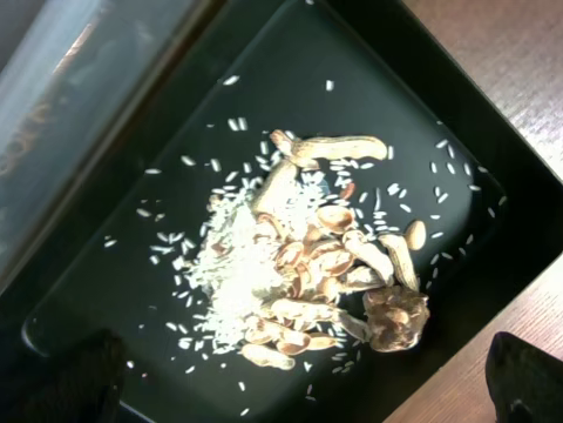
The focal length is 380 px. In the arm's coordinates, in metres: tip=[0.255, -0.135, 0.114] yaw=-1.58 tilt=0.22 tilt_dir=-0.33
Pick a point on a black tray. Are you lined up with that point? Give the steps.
Black tray: pixel (290, 45)
Spot straight below the gripper: (290, 227)
Gap right in the picture ≈ 0.000 m
Gap up in the picture ≈ 0.094 m
Picture right, in the arm's axes = (cos(yaw), sin(yaw)) = (cos(-1.58), sin(-1.58)) = (-0.009, -1.000)
Picture up, in the arm's axes = (-sin(yaw), cos(yaw)) = (1.000, -0.009)
Move = gap right * picture right + gap up * picture up = 0.000 * (-0.009, -1.000) + 0.094 * (1.000, -0.009) = (0.094, -0.001) m
Target = tip + move = (0.255, -0.135) + (0.094, -0.001) = (0.349, -0.136) m
Distance to move = sqrt(0.094^2 + (-0.001)^2) = 0.094 m
Lined up (within 0.02 m)? 0.094 >= 0.02, so no
